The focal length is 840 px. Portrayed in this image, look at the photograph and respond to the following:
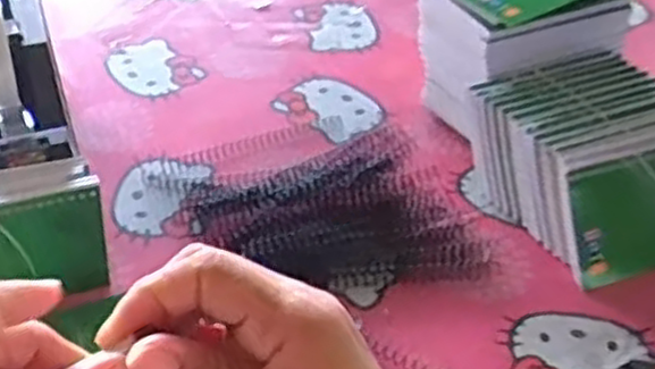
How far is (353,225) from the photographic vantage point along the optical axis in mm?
586

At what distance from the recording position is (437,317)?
1.805ft

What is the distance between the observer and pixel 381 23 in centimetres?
80.0

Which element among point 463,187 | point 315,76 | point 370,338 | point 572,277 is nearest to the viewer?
point 370,338

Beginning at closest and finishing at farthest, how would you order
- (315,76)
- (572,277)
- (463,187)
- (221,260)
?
(221,260) < (572,277) < (463,187) < (315,76)

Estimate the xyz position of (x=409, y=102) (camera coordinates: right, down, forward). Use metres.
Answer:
(0.063, -0.065, 0.712)

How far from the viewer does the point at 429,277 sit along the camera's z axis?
1.893ft

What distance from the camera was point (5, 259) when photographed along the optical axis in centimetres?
48.0

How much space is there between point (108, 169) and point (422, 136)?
24.4 centimetres

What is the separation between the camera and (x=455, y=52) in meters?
0.656

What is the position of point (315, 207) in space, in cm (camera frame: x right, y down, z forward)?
(-1.0, 1.6, 59.1)

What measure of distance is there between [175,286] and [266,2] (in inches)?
23.62

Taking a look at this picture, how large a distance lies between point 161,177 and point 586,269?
29.5 cm

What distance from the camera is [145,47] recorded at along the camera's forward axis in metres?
0.738

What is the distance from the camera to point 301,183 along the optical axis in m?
0.601

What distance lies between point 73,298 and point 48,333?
0.271 meters

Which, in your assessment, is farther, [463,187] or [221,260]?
[463,187]

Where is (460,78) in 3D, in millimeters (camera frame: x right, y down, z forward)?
(94, -77, 658)

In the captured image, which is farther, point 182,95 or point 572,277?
point 182,95

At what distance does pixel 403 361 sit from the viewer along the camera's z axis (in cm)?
51.4

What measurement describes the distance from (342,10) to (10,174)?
0.413 metres

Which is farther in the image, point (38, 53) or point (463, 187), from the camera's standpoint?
point (463, 187)

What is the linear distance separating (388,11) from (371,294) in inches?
13.47
